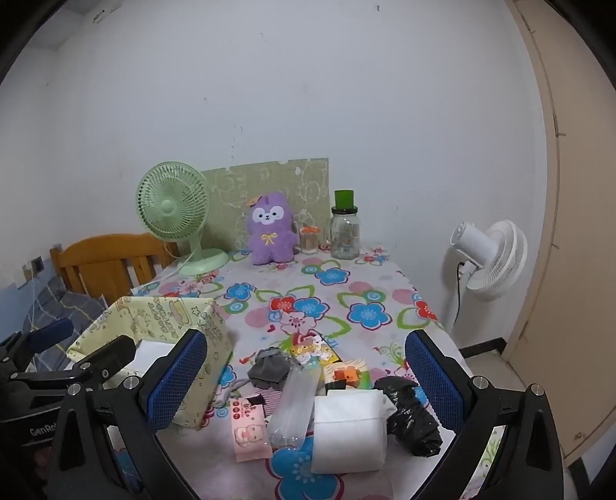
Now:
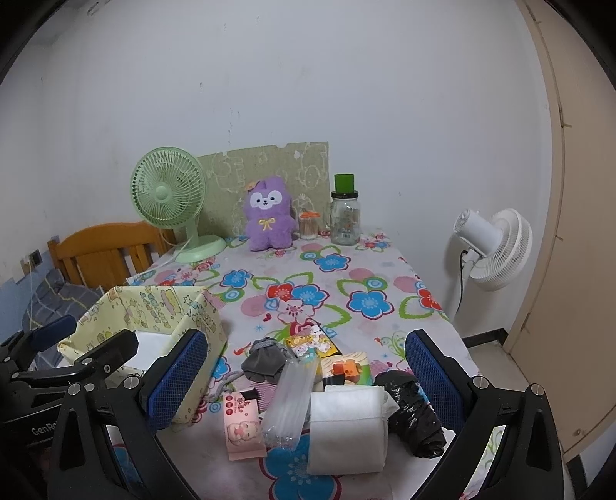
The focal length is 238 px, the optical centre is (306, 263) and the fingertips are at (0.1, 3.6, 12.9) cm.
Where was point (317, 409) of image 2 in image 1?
[320, 411]
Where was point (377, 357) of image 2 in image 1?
[376, 365]
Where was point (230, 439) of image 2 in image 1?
[237, 441]
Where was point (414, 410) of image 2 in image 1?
[411, 412]
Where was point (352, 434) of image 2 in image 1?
[353, 434]
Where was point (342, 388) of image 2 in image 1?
[344, 391]
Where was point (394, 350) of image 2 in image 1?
[392, 358]
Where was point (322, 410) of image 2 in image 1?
[325, 412]
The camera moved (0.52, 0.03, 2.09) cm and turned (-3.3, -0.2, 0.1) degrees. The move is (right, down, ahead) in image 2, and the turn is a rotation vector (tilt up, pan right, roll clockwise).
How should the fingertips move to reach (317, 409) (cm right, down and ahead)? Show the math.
Match in image 1: (320, 411)
Lens distortion: too large to triangulate
Depth by eye ≈ 19.0 cm
Right of the camera ≈ 1.1 cm
Down from the camera ≈ 13.5 cm
From the fingertips = (right, down, depth) - fingertips = (1.1, 13.5, 19.0) - (0.1, 3.6, 12.9) = (1.0, 9.9, 6.1) cm
Would closing now pinch that exact spot? no
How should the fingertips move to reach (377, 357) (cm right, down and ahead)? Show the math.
Match in image 1: (376, 365)
Lens distortion: too large to triangulate
Depth by eye ≈ 29.0 cm
Right of the camera ≈ 9.6 cm
Down from the camera ≈ 12.6 cm
From the fingertips = (right, down, depth) - fingertips = (9.6, 12.6, 29.0) - (0.1, 3.6, 12.9) = (9.5, 9.0, 16.1) cm
Would closing now pinch that exact spot? no
